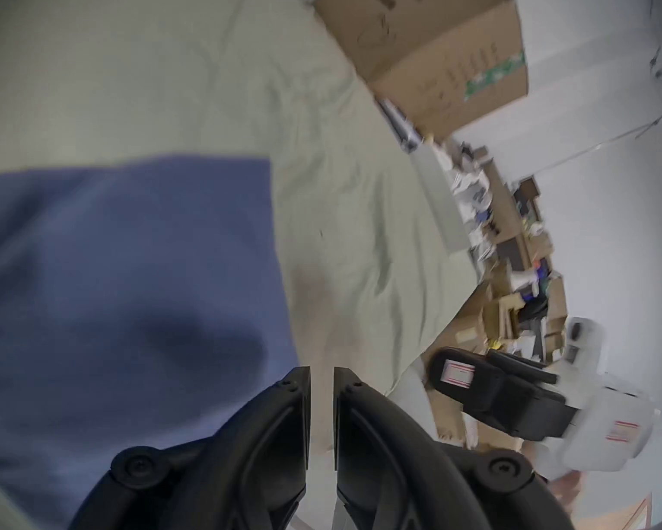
- Ranking the spot at <501, 105> and the spot at <230, 271> by distance from the camera, which comes out farther?
- The spot at <501, 105>.
- What distance separates the spot at <275, 233> from the camera?
- 20.1 centimetres.
- Seen from the camera, which is farther off, the spot at <316, 76> or the spot at <483, 300>?
- The spot at <483, 300>.
- Compute the depth of the spot at <293, 297> in camera coordinates.
- 19.7 centimetres.
- Measure the spot at <501, 105> to the spot at <316, 76>, straight line.
- 83.3 centimetres.
